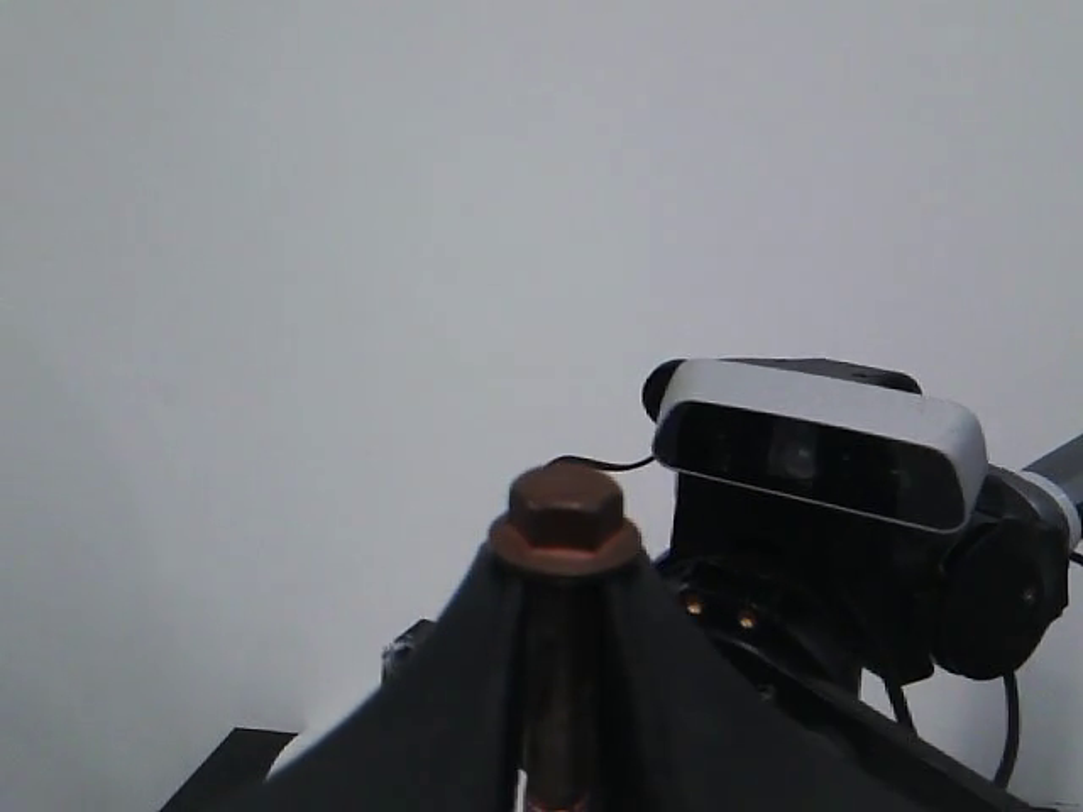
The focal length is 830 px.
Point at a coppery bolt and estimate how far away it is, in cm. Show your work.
Pixel: (566, 506)
Edges: (510, 502), (623, 510)
Apparent size = sqrt((623 - 510)**2 + (510 - 502)**2) = 113 px
Physical size ~ 1.4 cm
Depth = focal length * physical size / apparent size = 830 * 1.4 / 113 = 10.3 cm
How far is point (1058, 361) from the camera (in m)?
0.665
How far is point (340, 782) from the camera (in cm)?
6.3
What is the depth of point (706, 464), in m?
0.220
